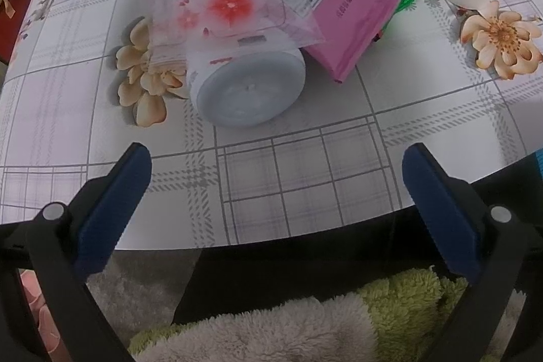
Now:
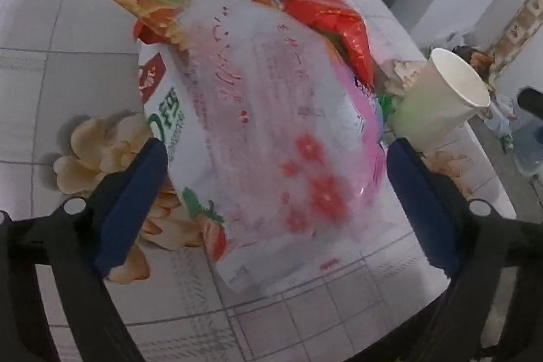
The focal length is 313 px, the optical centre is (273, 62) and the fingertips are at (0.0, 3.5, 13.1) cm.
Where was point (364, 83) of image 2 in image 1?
out of view
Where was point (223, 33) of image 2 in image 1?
out of view
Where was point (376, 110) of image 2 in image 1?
out of view
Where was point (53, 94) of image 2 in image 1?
[121, 10]
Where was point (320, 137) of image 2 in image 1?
out of view
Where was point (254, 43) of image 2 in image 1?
out of view
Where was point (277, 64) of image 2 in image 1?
out of view
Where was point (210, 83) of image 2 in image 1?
out of view
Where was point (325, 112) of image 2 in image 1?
out of view
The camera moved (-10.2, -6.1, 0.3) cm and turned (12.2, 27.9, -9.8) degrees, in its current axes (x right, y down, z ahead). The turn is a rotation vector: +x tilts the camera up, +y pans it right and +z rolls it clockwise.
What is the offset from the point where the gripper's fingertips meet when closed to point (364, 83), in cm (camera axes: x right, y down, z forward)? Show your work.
Same point in image 1: out of view, so can't triangulate
Estimated depth ≈ 23.3 cm
Right of the camera ≈ 7.0 cm
Down from the camera ≈ 1.6 cm
From the fingertips = (right, down, depth) - fingertips = (7.0, 1.6, 23.3) - (0.0, 3.5, 13.1) = (7.0, -1.9, 10.2) cm
Between the fingers? no
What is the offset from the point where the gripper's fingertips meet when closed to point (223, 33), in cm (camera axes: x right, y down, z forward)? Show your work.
Same point in image 1: out of view, so can't triangulate
Estimated depth ≈ 13.4 cm
Right of the camera = (x - centre x) * depth / focal length = (223 - 273) * 13.4 / 313 = -2.1 cm
Down from the camera = (y - centre y) * depth / focal length = (33 - 62) * 13.4 / 313 = -1.2 cm
From the fingertips = (right, down, depth) - fingertips = (-2.1, -1.2, 13.4) - (0.0, 3.5, 13.1) = (-2.1, -4.7, 0.3) cm
Between the fingers? no
